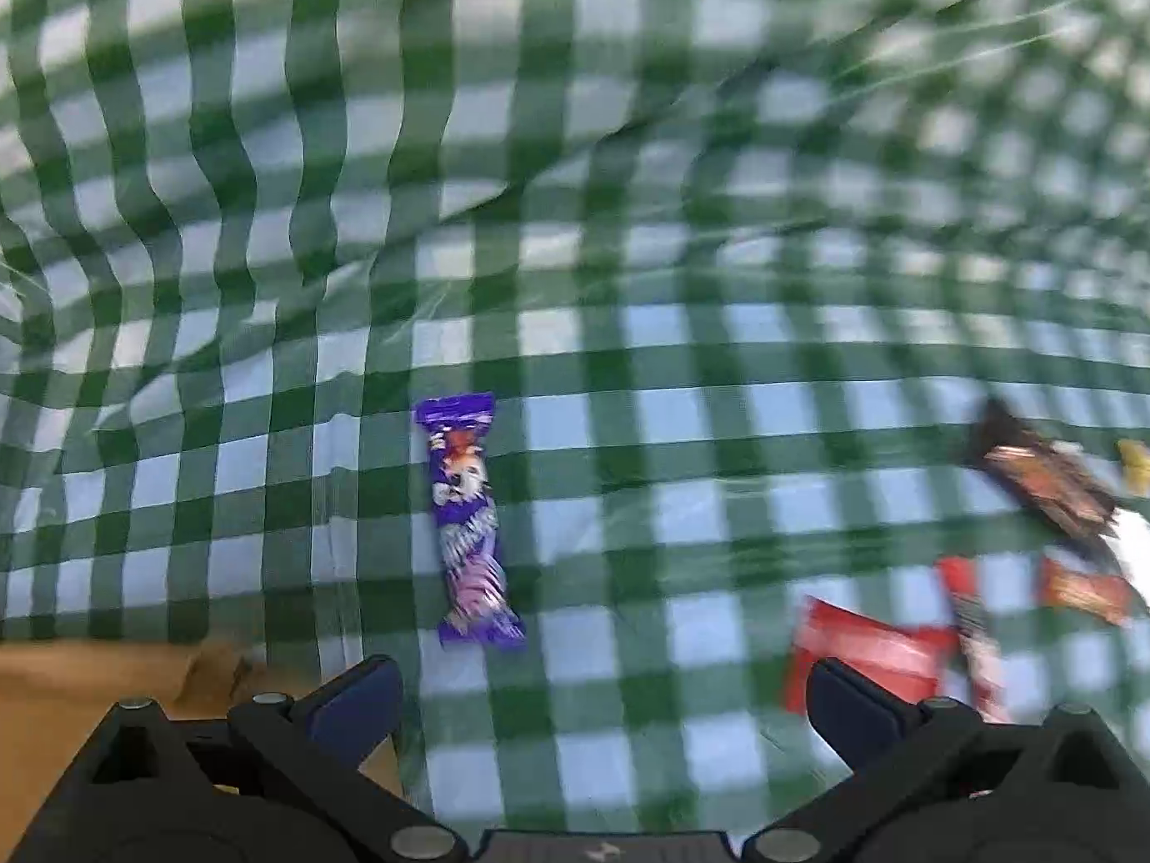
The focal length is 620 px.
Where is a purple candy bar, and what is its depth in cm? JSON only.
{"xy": [457, 423], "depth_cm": 28.0}
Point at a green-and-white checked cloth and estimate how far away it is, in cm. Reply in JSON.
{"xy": [739, 223], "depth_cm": 33.0}
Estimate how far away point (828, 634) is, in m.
0.276
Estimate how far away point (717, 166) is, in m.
0.304
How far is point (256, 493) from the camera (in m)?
0.289
